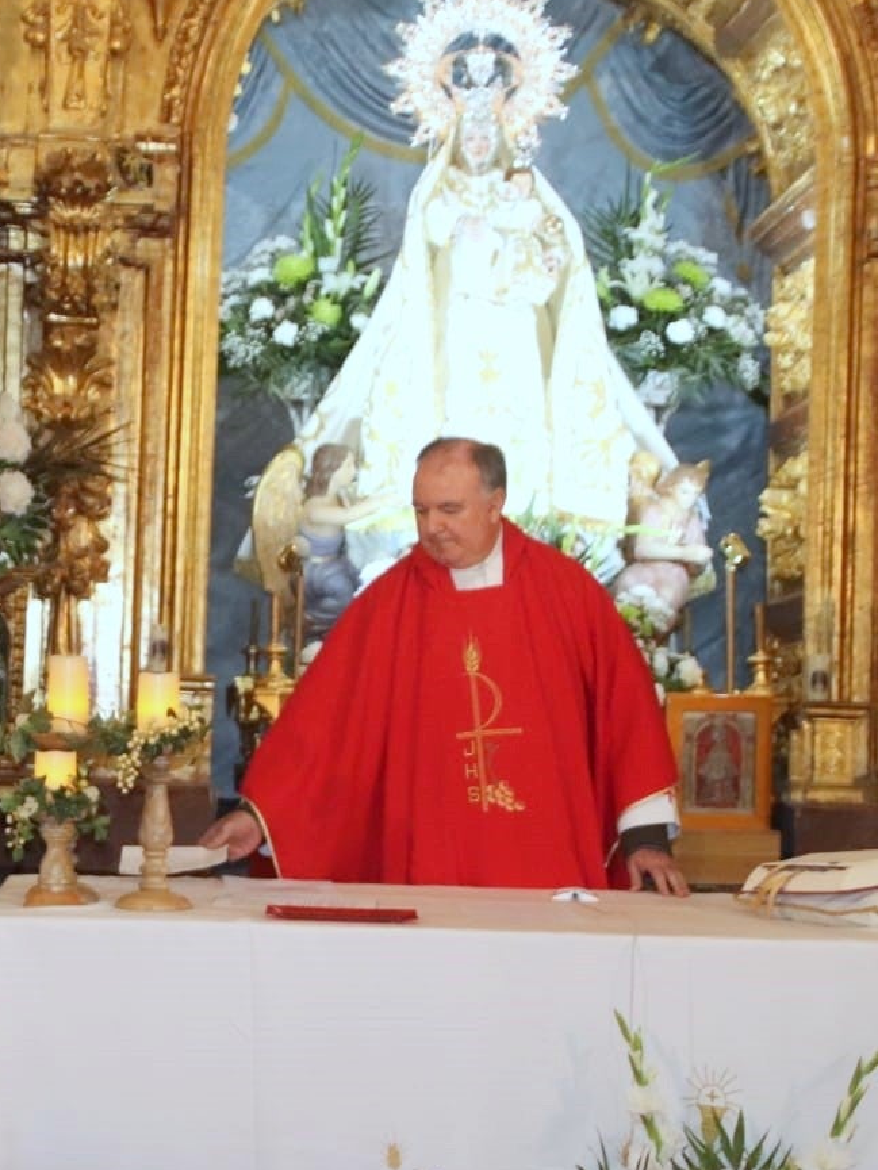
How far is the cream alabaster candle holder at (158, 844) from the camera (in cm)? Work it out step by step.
Edges: (153, 760), (177, 911)
Physical span ≈ 31.3 cm
Span in pixels = √((177 - 153)² + (911 - 760)²) = 153 px
Focal length ≈ 2490 px
Distance = focal length · physical span / span in pixels = 2490 · 31.3 / 153 = 509.4 cm
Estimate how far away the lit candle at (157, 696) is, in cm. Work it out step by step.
Edges: (149, 669), (149, 731)
Physical span ≈ 13.3 cm
Span in pixels = 731 - 669 = 62 px
Distance = focal length · physical span / span in pixels = 2490 · 13.3 / 62 = 534.1 cm
